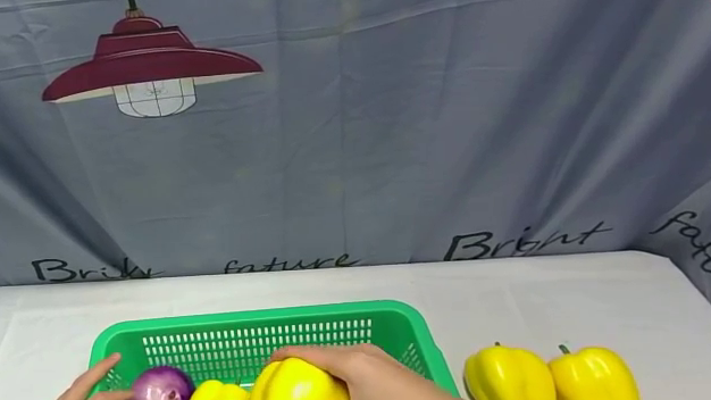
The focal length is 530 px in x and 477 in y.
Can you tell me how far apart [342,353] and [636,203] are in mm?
514

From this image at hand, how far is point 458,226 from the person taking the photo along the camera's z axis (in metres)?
0.746

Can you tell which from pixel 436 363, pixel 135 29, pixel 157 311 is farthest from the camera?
pixel 157 311

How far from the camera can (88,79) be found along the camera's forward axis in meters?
0.443

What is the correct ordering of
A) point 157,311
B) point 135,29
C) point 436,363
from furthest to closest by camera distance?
point 157,311 → point 436,363 → point 135,29

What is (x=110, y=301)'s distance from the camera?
0.684m

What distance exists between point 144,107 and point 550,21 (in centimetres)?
38.7

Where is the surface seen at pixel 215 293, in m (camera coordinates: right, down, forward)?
(-0.190, 0.142, 0.712)

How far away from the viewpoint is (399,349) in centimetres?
60.6

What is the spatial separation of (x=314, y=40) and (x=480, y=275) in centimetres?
43.8

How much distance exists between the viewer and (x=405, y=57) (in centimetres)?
53.8

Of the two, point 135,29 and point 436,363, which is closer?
point 135,29

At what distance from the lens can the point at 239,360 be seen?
0.552m

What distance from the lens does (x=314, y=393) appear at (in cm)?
41.9

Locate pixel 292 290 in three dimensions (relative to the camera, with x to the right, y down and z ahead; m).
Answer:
(-0.085, 0.135, 0.727)

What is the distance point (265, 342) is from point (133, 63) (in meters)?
0.343

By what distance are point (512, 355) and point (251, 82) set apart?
1.341ft

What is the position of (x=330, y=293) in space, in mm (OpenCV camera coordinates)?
(-35, 139, 730)

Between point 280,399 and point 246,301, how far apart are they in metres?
0.299

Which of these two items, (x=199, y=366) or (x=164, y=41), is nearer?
(x=164, y=41)

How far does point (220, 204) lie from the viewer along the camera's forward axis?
0.621 meters

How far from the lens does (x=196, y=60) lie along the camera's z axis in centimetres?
46.9

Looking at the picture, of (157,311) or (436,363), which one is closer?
(436,363)
